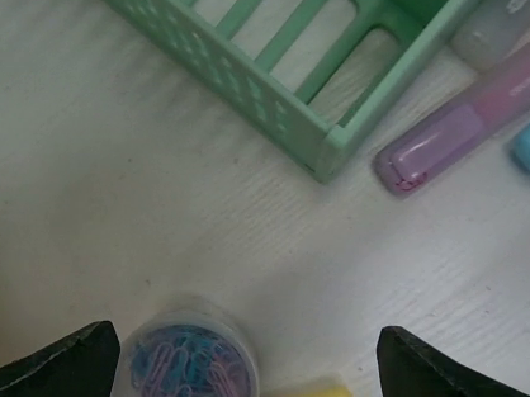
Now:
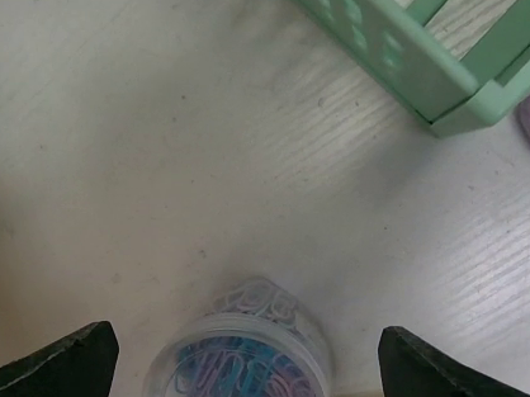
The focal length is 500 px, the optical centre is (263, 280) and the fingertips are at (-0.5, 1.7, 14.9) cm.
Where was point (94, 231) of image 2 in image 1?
[52, 269]
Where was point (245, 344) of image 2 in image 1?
[188, 340]
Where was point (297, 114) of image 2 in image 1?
[219, 170]
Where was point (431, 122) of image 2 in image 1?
[314, 169]
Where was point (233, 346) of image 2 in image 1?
[179, 344]
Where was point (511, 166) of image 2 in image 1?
[375, 202]
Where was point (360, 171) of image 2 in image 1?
[269, 211]
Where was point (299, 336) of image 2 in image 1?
[233, 329]
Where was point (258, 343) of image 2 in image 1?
[199, 336]
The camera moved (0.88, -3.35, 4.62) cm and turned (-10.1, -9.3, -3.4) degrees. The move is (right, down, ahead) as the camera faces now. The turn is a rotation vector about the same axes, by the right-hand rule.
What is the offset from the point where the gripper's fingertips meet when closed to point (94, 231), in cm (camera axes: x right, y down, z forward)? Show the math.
Same point in image 1: (52, 269)
Lens distortion: small
Corrected for the turn = (52, 269) rotated by (10.1, 9.3, 3.4) degrees = (143, 172)
Shift in y = 172 - 231 = -59 px
Pixels from centre = 172 - 280 = -108 px
Depth = (focal length * move down - pixels from centre * move ahead) / shift = (500 * (-3.35) - (-108) * 4.62) / (-59) = (-1675 - (-498.96)) / (-59) = -1176.04 / (-59) = 19.9 cm
Right of the camera = (x - centre x) * depth / focal length = (94 - 263) * 19.9 / 500 = -6.7 cm
Down from the camera = (y - centre y) * depth / focal length = (231 - 280) * 19.9 / 500 = -2.0 cm
From the fingertips = (right, down, depth) - fingertips = (-6.7, -2.0, 19.9) - (-0.5, 1.7, 14.9) = (-6.2, -3.7, 5.0) cm
Between the fingers? no
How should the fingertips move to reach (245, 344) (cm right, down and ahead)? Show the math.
Same point in image 1: (188, 340)
Lens distortion: small
Corrected for the turn = (188, 340) rotated by (10.1, 9.3, 3.4) degrees = (269, 249)
Shift in y = 249 - 344 = -95 px
Pixels from centre = 249 - 280 = -31 px
Depth = (focal length * move down - pixels from centre * move ahead) / shift = (500 * (-3.35) - (-31) * 4.62) / (-95) = (-1675 - (-143.22)) / (-95) = -1531.78 / (-95) = 16.1 cm
Right of the camera = (x - centre x) * depth / focal length = (245 - 263) * 16.1 / 500 = -0.6 cm
Down from the camera = (y - centre y) * depth / focal length = (344 - 280) * 16.1 / 500 = 2.1 cm
From the fingertips = (right, down, depth) - fingertips = (-0.6, 2.1, 16.1) - (-0.5, 1.7, 14.9) = (-0.1, 0.4, 1.2) cm
Between the fingers? maybe
